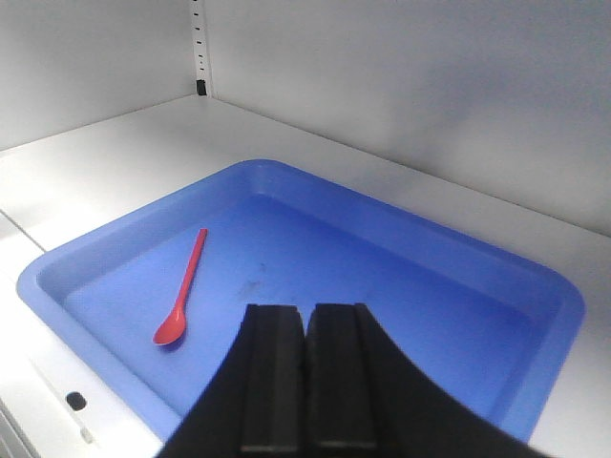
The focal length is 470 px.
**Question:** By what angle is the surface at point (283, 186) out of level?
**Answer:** 70°.

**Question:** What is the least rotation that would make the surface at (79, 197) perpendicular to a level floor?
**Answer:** 90°.

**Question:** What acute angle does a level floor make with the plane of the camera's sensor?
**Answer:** 55°.

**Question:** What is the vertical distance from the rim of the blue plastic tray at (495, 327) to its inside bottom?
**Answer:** 1.1 inches.

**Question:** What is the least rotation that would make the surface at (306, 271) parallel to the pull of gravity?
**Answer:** 89°.

